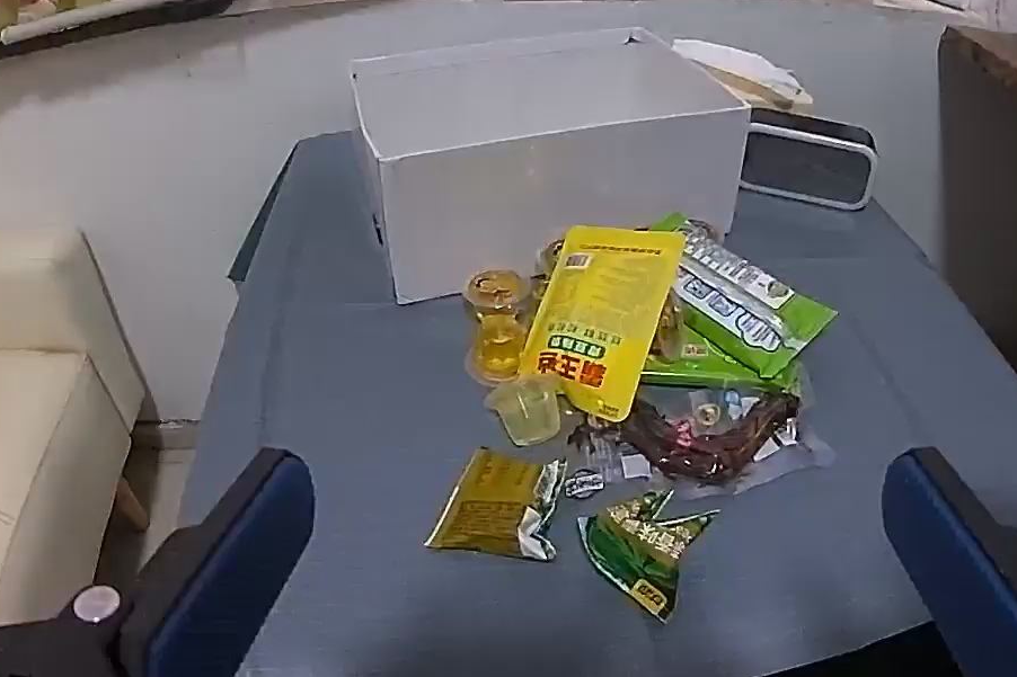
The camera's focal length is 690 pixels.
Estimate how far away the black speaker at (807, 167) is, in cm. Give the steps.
Physical size ≈ 8.0 cm
Opposite edges: (801, 202), (817, 119)
Size in the image = √((817 - 801)² + (202 - 119)²) = 85 px
Depth = focal length × physical size / size in the image = 690 × 8.0 / 85 = 64.9 cm
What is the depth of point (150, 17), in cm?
64.6
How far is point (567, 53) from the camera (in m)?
0.65
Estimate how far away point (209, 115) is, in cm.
73.2
